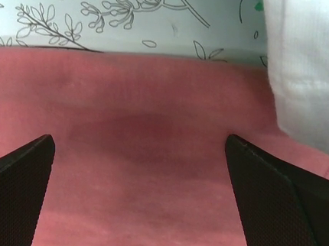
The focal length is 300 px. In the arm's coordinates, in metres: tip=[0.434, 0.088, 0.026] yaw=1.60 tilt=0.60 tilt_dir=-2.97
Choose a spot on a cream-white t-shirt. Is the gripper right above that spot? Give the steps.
Cream-white t-shirt: pixel (325, 31)
Spot straight below the gripper: (141, 135)
Offset right in the image ~ 0.053 m
Offset up in the image ~ 0.056 m
Image right, in the arm's axes = (cos(yaw), sin(yaw)) = (cos(1.60), sin(1.60)) = (-0.029, 1.000)
Image up, in the arm's axes = (-sin(yaw), cos(yaw)) = (-1.000, -0.029)
Move = offset right * image right + offset up * image up = 0.053 * (-0.029, 1.000) + 0.056 * (-1.000, -0.029) = (-0.058, 0.051) m
Goal = tip + move = (0.434, 0.088) + (-0.058, 0.051) = (0.376, 0.139) m
Length of the move = sqrt((-0.058)**2 + 0.051**2) = 0.077 m
Lined up (within 0.02 m)? 0.077 >= 0.02, so no
